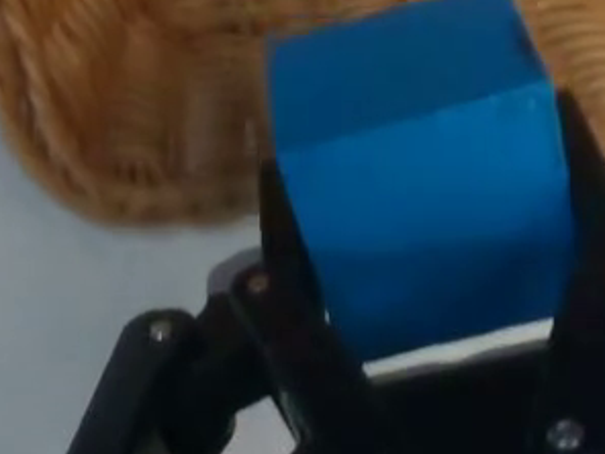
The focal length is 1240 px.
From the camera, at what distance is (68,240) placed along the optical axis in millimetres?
388

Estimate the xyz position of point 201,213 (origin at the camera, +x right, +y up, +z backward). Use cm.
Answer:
(-2.5, 0.3, -31.2)

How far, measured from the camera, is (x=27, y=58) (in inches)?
11.58

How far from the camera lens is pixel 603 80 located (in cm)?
32.0

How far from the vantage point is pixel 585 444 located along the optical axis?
13.2 centimetres

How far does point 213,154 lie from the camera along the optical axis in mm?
319

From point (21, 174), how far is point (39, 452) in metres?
0.11

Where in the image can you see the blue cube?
[420, 174]

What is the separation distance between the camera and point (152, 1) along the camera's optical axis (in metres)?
0.34

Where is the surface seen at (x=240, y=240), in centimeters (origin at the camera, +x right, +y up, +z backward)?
(-1.9, -0.4, -38.9)

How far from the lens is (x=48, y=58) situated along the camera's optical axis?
30.3 cm

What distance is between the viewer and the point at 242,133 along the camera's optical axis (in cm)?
32.4

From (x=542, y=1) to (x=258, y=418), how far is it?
168mm
